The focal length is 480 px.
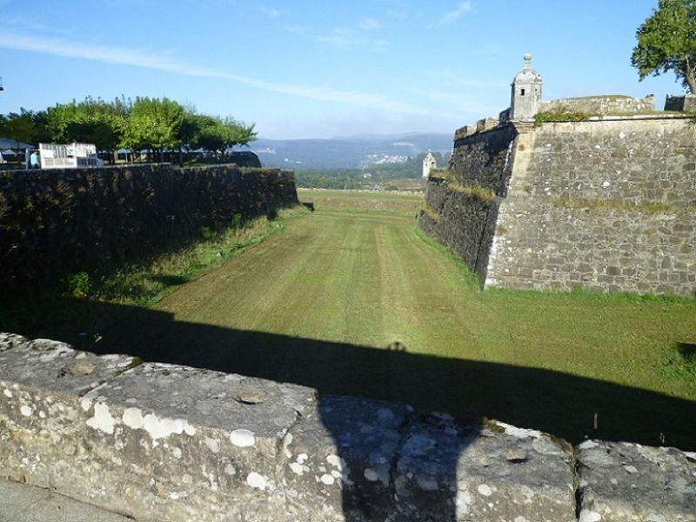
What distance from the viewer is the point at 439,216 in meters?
23.0

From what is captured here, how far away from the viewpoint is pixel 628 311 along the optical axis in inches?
438

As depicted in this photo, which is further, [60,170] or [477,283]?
[477,283]

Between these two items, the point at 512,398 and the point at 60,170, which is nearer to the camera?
the point at 512,398

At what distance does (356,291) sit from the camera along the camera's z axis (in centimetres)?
1305

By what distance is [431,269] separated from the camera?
16016mm

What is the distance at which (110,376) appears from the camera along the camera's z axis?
313 cm

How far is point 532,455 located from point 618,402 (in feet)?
18.7

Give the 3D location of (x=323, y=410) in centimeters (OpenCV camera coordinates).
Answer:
(-15, 87, 279)

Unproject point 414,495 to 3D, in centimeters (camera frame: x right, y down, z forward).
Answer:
(32, 113, 229)

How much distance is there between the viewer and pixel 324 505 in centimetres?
243

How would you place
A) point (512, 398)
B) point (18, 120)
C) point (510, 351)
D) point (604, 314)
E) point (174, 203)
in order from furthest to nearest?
point (18, 120) → point (174, 203) → point (604, 314) → point (510, 351) → point (512, 398)

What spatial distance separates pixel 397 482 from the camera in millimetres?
2299

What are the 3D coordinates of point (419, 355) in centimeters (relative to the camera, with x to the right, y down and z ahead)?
(133, 174, 880)

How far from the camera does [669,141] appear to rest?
12039 millimetres

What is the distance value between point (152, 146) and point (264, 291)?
67.6ft

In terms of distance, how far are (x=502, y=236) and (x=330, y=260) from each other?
6456 mm

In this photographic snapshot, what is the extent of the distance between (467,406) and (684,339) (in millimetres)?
5401

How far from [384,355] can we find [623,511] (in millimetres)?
6755

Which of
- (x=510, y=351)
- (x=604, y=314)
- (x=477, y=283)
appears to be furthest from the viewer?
(x=477, y=283)

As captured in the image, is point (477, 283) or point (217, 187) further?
point (217, 187)

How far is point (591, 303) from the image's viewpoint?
1179cm

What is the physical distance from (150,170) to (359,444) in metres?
15.5
